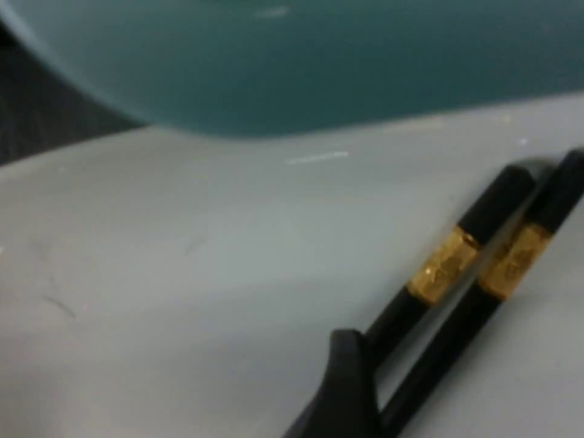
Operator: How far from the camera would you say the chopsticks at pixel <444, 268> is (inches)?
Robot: Roughly 5.4 in.
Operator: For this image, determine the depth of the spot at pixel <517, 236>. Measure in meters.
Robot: Roughly 0.133 m.
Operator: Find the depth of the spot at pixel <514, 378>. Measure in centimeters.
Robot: Roughly 14.8 cm.
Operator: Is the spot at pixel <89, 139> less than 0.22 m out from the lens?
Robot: Yes.
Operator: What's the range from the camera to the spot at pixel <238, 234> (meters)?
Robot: Roughly 0.141 m.
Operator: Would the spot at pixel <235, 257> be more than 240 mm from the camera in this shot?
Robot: No.
